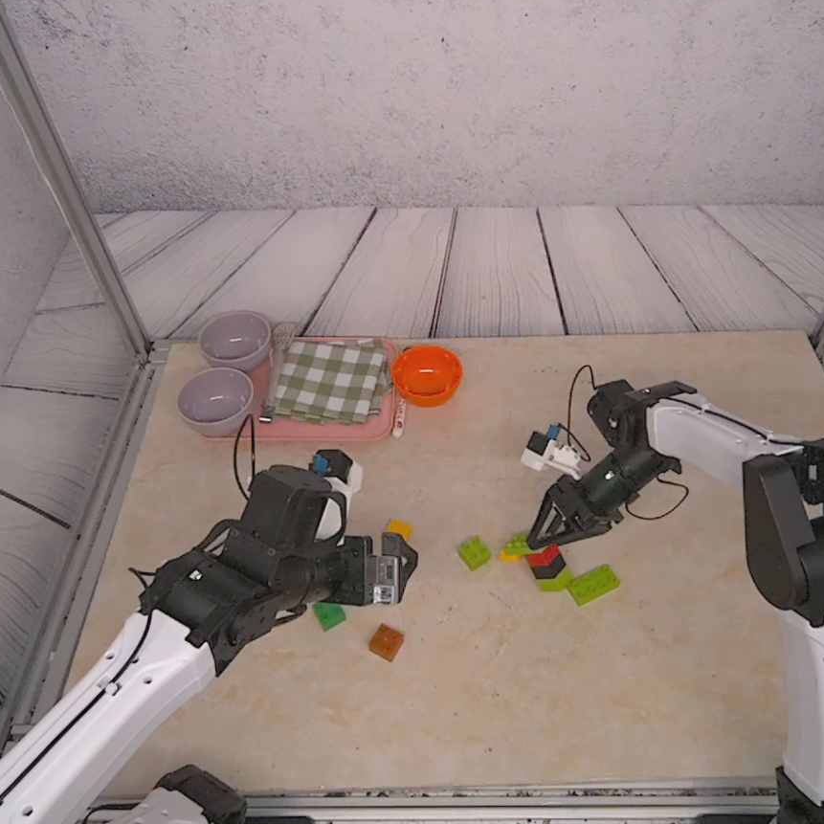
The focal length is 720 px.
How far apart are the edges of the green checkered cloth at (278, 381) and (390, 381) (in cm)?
18.0
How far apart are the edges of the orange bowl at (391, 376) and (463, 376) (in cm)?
11.4
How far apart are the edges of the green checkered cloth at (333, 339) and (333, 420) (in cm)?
14.9
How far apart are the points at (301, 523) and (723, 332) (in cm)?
93.0
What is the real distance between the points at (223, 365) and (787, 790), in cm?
92.3
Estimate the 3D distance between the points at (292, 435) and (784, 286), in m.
0.84
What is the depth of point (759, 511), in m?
0.59
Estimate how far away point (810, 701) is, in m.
0.62
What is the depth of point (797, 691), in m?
0.63
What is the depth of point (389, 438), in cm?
110.0
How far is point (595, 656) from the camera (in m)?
0.89
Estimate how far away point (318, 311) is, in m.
1.23
